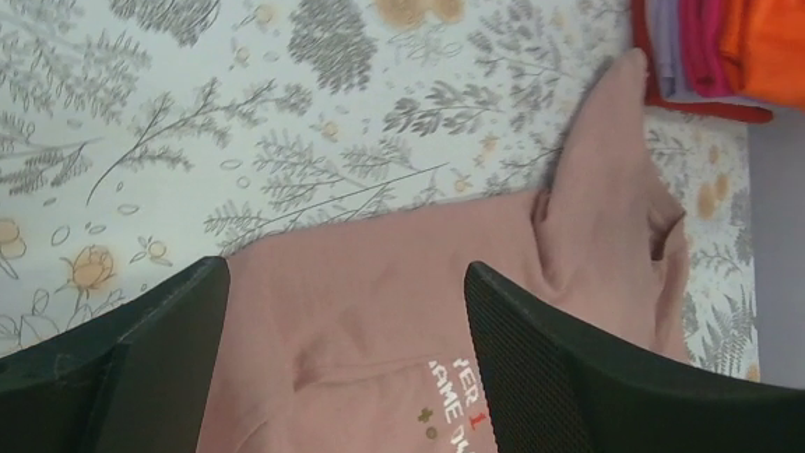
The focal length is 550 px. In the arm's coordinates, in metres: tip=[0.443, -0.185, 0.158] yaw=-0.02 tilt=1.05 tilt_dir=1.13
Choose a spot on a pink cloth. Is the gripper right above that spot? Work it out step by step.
Pink cloth: pixel (347, 424)
Where the gripper would land: (174, 250)
Error right in the picture ~ 0.104 m
Error up in the picture ~ -0.105 m
Picture right, in the arm's axes = (cos(yaw), sin(yaw)) = (cos(-0.02), sin(-0.02)) = (1.000, -0.020)
Picture up, in the arm's axes = (-sin(yaw), cos(yaw)) = (0.020, 1.000)
Move = error right * picture right + error up * picture up = 0.104 * (1.000, -0.020) + (-0.105) * (0.020, 1.000) = (0.102, -0.107) m
Goal = tip + move = (0.443, -0.185) + (0.102, -0.107) = (0.545, -0.292) m
Length of the move = sqrt(0.102**2 + (-0.107)**2) = 0.148 m
Lined up (within 0.02 m)? 0.148 >= 0.02, so no
